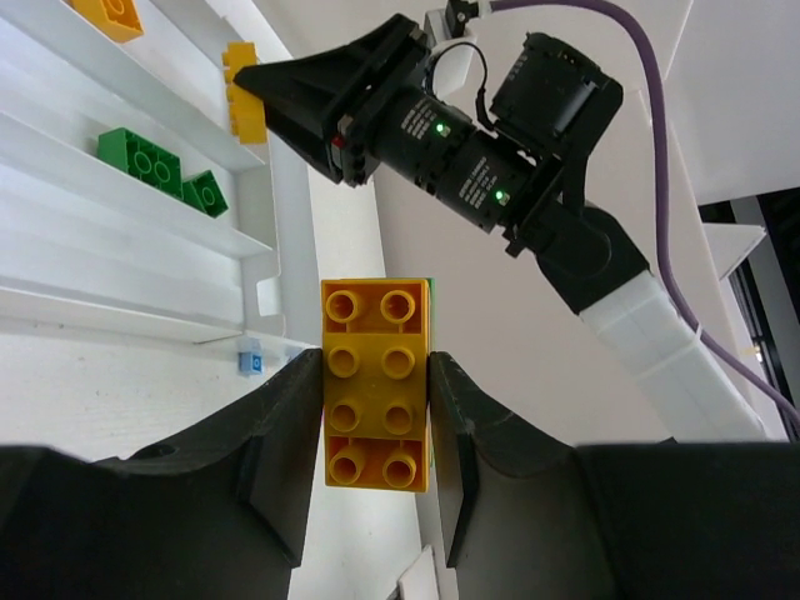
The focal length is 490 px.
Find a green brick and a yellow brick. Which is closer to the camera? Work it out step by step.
Green brick: at (126, 150), depth ≈ 28.3 cm
Yellow brick: at (376, 319), depth ≈ 14.9 cm
Comparison: 14.9 < 28.3
Closer to the camera: yellow brick
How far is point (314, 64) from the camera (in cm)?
33.0
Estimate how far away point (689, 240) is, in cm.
80.7
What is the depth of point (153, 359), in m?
0.305
